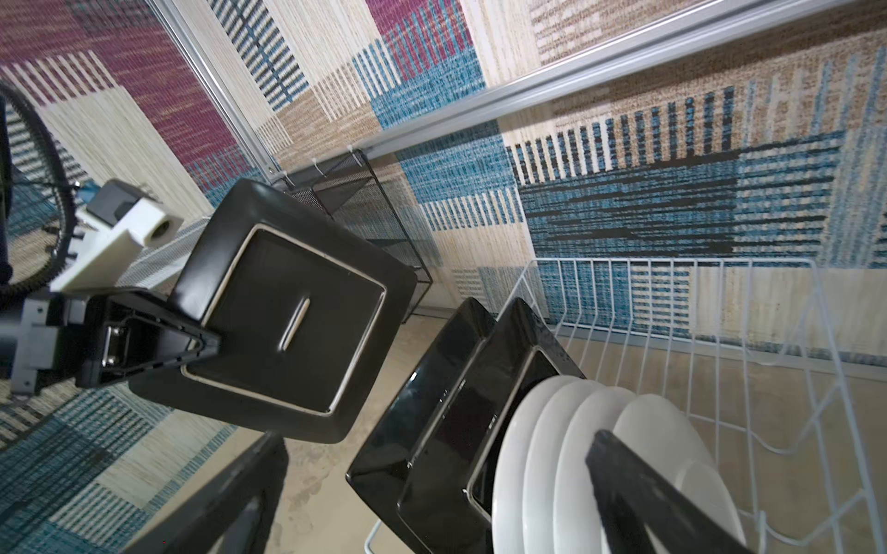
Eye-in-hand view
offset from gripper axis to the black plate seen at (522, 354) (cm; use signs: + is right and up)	+7.8, -10.9
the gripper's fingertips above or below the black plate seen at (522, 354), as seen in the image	below
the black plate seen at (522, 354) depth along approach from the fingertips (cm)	17.3
